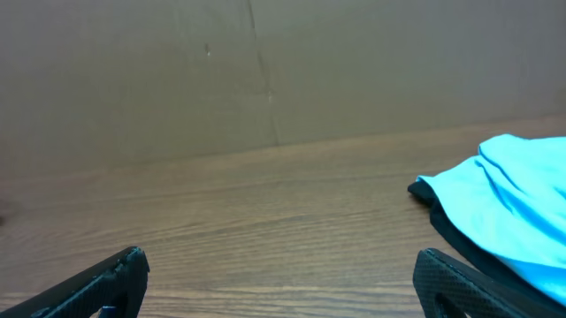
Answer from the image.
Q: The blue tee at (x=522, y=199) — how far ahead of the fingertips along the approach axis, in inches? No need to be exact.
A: 8 in
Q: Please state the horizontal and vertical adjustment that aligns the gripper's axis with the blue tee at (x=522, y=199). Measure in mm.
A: 275 mm to the right, then 107 mm down
